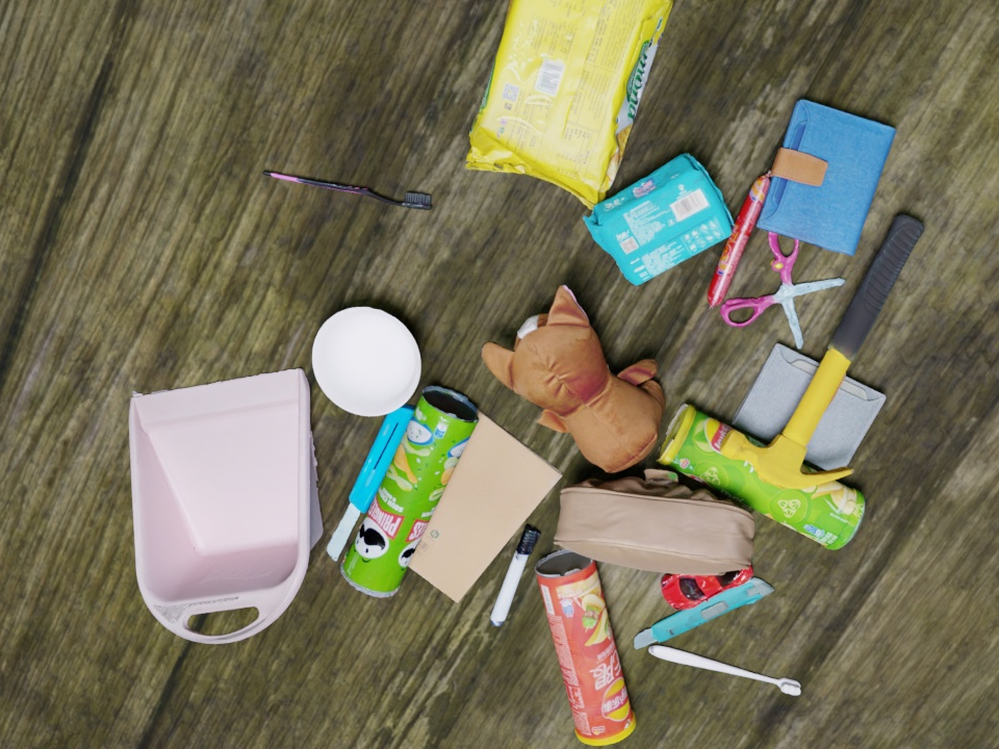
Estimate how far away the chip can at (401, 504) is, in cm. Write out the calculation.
Edge pixels: (456, 392), (361, 592)
Real span parallel to the image plane ≈ 24.5 cm
Apparent span = √((456 − 361)² + (592 − 392)²) = 221 px
Focal length ≈ 950 px
Depth = focal length × real span / apparent span = 950 × 24.5 / 221 = 105.3 cm
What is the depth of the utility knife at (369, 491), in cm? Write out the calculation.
Edge pixels: (406, 405), (333, 561)
Real span parallel to the image plane ≈ 19.8 cm
Apparent span = √((406 − 333)² + (561 − 405)²) = 172 px
Depth = focal length × real span / apparent span = 950 × 19.8 / 172 = 109.4 cm
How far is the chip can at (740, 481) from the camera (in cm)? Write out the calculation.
Edge pixels: (667, 430), (859, 527)
Real span parallel to the image plane ≈ 22.9 cm
Apparent span = √((859 − 667)² + (527 − 430)²) = 215 px
Depth = focal length × real span / apparent span = 950 × 22.9 / 215 = 101.2 cm
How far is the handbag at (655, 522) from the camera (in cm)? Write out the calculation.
Edge pixels: (559, 508), (755, 532)
Real span parallel to the image plane ≈ 20.7 cm
Apparent span = √((755 − 559)² + (532 − 508)²) = 197 px
Depth = focal length × real span / apparent span = 950 × 20.7 / 197 = 99.8 cm
